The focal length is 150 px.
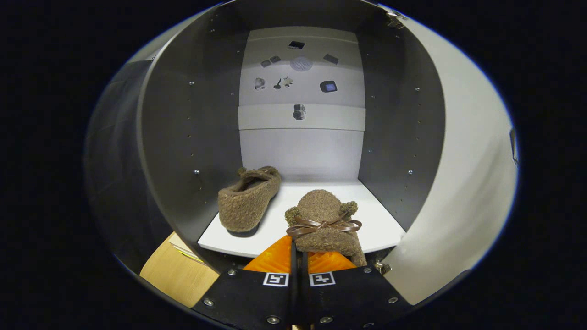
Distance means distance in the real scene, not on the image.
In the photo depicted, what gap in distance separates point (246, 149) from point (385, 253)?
1.384ft

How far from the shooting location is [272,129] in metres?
0.368

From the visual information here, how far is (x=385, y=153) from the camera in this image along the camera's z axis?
268 mm

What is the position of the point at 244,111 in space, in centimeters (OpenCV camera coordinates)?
(-13.8, -17.8, 34.4)

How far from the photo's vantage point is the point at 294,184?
390 mm

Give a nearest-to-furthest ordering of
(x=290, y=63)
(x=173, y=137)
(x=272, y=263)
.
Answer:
(x=272, y=263)
(x=173, y=137)
(x=290, y=63)

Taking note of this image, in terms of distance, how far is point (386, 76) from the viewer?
20.4 cm

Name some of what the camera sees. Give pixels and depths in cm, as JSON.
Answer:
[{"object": "open cabinet", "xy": [174, 137], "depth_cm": 14.5}, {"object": "shelf", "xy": [380, 228], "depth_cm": 20.6}]

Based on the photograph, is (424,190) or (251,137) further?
(251,137)

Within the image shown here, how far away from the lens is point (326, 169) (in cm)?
41.5

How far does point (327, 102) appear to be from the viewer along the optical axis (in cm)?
34.5

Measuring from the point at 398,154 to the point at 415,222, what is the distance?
14.0cm

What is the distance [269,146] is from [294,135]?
73 millimetres

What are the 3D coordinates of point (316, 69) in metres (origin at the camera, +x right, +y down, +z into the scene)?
(0.050, -0.310, 0.310)

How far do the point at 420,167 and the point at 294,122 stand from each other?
0.304 m

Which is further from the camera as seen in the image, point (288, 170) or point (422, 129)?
point (288, 170)

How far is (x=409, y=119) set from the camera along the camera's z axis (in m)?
0.178

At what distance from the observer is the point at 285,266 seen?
80mm
